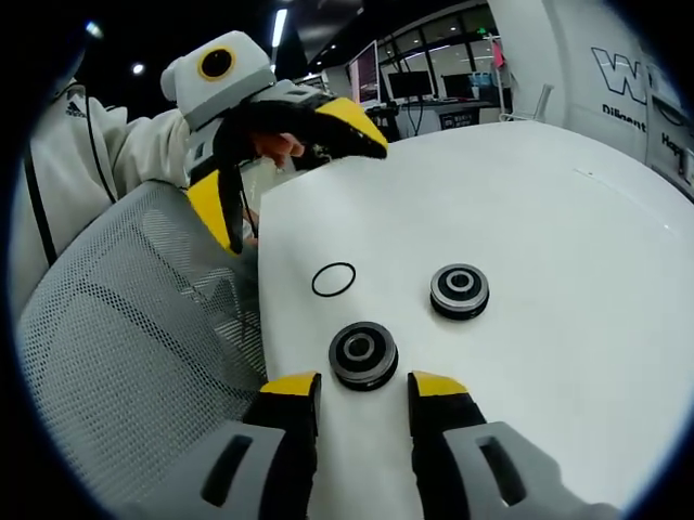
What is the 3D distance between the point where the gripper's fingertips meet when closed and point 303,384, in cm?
4.4

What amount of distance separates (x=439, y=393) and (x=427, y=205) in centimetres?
24.0

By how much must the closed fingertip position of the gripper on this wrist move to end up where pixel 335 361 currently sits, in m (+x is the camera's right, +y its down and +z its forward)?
(-0.017, -0.004, 0.004)

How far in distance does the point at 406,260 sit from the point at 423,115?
2.159 metres

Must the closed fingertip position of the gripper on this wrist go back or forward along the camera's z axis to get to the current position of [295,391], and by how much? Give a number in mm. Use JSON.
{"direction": "back", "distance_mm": 39}

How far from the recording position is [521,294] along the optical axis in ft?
0.465

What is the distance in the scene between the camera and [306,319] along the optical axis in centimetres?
18.6

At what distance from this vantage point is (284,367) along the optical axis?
0.154 m

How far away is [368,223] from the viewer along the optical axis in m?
0.272

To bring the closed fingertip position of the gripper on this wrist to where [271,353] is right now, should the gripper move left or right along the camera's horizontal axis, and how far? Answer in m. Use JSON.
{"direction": "left", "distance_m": 0.073}

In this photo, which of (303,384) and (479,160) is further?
(479,160)

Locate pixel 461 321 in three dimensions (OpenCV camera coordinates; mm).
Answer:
(72, 38, 144)

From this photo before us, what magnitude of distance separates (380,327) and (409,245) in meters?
0.107

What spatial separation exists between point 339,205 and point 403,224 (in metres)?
0.123

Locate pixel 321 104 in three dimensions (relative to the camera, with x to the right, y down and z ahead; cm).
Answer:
(-2.1, -9.8, 11.2)

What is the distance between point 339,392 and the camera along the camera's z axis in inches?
5.12

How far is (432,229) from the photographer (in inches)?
9.11

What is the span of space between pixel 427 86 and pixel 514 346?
9.953 feet

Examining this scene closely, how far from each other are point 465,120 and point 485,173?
2059 mm

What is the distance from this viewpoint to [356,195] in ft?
1.141

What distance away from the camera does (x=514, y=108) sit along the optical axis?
1.489 m

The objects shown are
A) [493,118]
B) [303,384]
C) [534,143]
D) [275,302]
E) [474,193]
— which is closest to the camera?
[303,384]

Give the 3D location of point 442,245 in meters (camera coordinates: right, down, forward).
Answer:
(0.082, -0.020, 0.208)

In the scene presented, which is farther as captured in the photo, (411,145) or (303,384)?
(411,145)

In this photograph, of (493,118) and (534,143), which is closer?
(534,143)

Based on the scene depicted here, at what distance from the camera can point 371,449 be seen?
0.097 meters

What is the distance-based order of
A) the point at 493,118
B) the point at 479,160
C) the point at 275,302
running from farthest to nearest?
1. the point at 493,118
2. the point at 479,160
3. the point at 275,302
